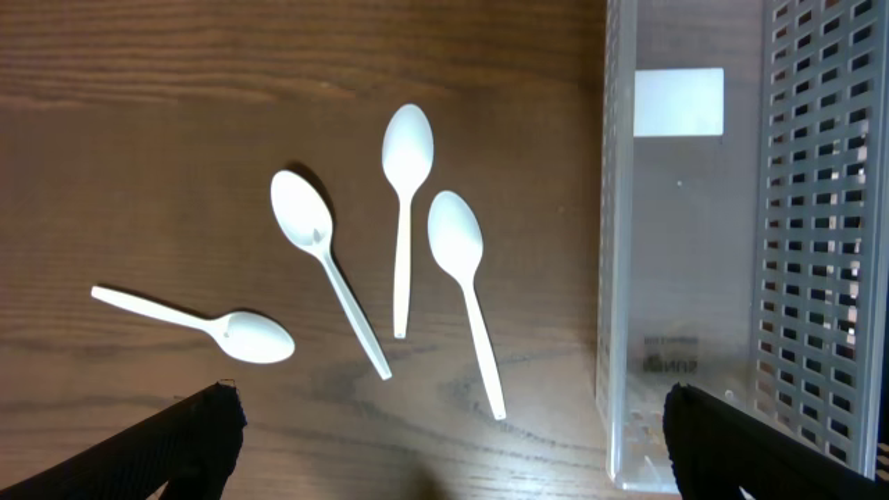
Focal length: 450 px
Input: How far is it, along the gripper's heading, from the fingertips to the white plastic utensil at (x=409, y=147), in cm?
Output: About 24.9 centimetres.
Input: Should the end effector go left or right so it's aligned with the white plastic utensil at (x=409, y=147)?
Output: Left.
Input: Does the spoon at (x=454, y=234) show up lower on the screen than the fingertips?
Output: No.
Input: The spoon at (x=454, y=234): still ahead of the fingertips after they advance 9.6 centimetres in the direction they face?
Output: Yes.
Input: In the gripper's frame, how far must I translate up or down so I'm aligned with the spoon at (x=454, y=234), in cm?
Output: 5.9 centimetres down.
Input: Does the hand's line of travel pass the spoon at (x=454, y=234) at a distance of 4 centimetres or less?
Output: No.
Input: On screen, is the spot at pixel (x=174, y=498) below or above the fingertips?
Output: Below.
